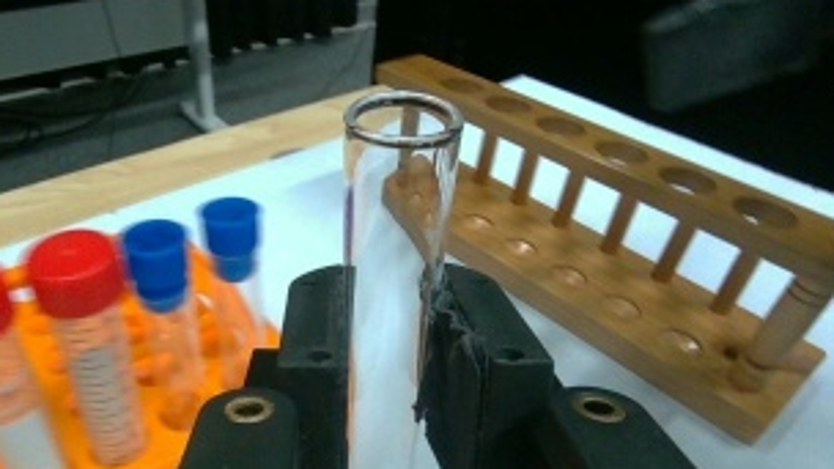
From the image, the width of the blue screw cap at (229, 212) is estimated at 1.3 centimeters.
Judging from the image, the blue screw cap at (229, 212) is about 2.2 centimeters long.
The depth of the wooden rack is 26.2 centimeters.
From the wooden rack at (725, 357) to the blue screw cap at (229, 212) it is 23.2 centimeters.
